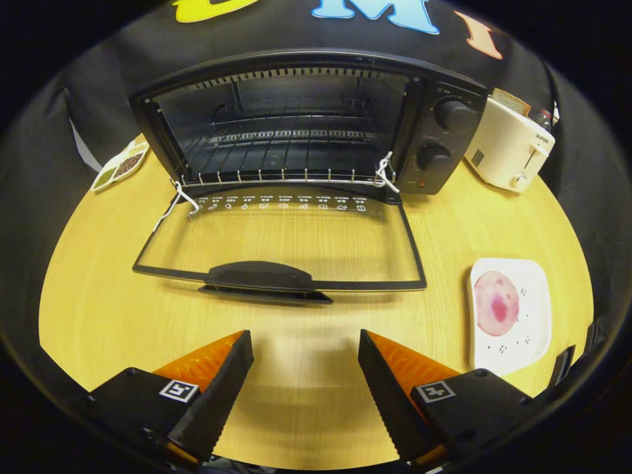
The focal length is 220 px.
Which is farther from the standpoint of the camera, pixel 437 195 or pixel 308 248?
pixel 437 195

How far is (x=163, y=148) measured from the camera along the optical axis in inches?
7.18

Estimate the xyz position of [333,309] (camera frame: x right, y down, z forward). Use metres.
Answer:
(0.016, 0.074, 0.187)

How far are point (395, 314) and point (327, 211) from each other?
0.145 meters

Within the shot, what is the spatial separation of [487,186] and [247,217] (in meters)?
0.400

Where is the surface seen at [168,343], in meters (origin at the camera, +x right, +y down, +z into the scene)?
(-0.147, 0.121, 0.158)

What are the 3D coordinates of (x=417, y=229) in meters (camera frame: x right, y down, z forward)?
(0.117, -0.011, 0.237)

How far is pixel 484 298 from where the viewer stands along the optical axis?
0.176 meters

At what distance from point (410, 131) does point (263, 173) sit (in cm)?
16.2

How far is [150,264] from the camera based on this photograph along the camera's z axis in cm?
21.2

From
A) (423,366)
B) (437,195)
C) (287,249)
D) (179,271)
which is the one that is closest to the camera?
(423,366)

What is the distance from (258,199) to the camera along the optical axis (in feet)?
0.855

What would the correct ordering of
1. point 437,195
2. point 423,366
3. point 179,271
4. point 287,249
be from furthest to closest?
point 437,195
point 287,249
point 179,271
point 423,366

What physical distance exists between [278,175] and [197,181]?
3.94 inches

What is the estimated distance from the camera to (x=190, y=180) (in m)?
0.229

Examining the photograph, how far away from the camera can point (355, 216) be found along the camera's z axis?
0.246 m

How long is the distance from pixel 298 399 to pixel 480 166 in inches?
17.38

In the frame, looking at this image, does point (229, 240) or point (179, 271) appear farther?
point (229, 240)

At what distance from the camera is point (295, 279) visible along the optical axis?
0.173 m

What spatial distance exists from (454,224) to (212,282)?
0.923ft

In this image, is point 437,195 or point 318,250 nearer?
point 318,250

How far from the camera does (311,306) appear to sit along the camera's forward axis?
0.623 ft

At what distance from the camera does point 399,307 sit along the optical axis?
184mm
